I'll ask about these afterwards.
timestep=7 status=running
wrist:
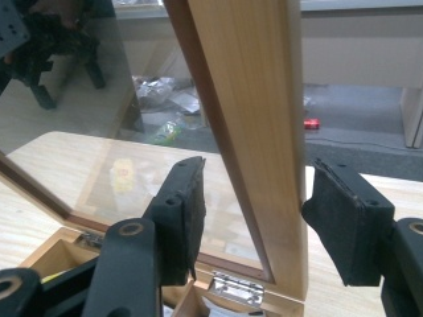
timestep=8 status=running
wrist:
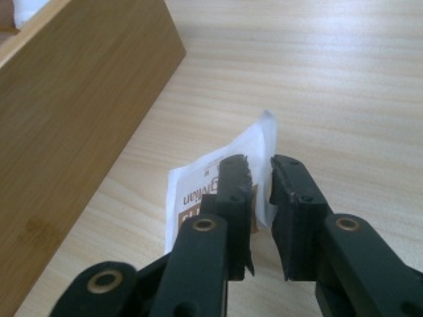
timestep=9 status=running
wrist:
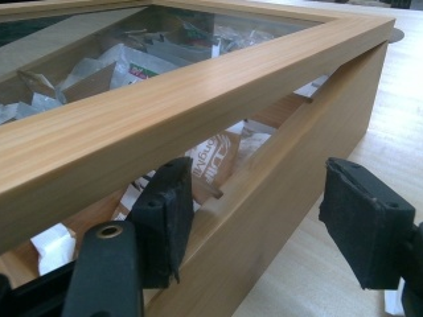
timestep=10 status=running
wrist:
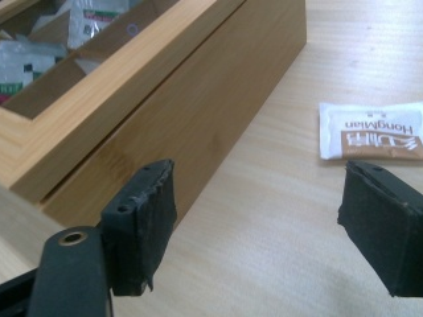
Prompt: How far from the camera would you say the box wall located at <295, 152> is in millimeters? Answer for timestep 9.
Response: 124

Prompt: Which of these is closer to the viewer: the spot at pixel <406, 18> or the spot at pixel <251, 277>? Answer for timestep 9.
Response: spot at pixel <251, 277>

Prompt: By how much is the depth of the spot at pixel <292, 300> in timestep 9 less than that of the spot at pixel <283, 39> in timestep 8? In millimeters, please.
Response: 47

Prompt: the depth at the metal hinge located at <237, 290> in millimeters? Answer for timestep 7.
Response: 201

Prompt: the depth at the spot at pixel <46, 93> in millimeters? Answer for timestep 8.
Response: 132

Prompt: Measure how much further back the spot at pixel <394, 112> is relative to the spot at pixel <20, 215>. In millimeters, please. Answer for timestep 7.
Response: 1284

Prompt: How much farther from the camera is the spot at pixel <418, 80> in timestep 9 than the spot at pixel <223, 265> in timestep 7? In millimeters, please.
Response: 46

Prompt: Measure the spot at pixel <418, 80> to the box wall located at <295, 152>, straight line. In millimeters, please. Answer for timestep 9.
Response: 214

